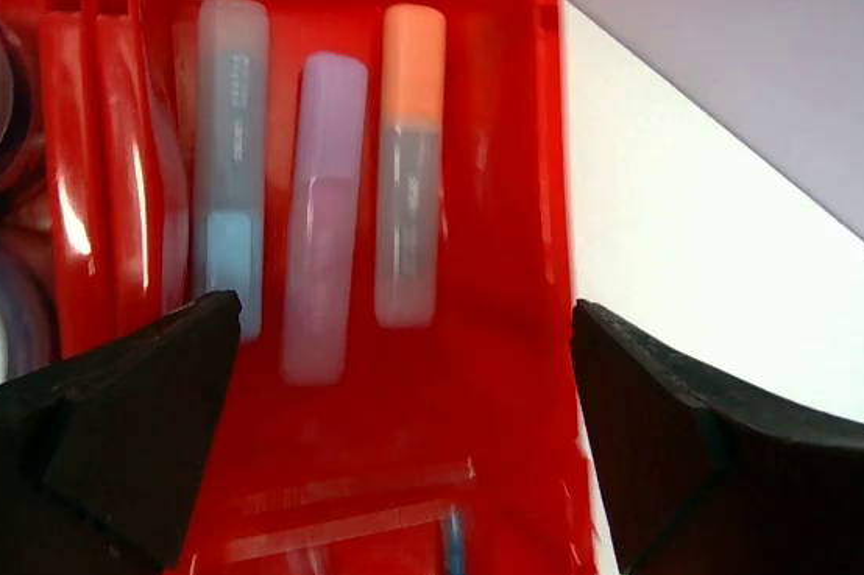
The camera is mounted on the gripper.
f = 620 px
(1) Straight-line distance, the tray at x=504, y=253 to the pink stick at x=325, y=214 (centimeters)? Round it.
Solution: 7
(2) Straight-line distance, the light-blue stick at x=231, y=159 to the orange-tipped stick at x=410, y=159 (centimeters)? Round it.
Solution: 6
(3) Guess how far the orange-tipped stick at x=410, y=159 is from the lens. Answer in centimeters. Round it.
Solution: 22
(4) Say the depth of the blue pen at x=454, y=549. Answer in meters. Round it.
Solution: 0.24
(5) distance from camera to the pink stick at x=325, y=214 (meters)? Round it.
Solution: 0.22
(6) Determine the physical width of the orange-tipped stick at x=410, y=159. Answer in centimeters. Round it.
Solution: 2
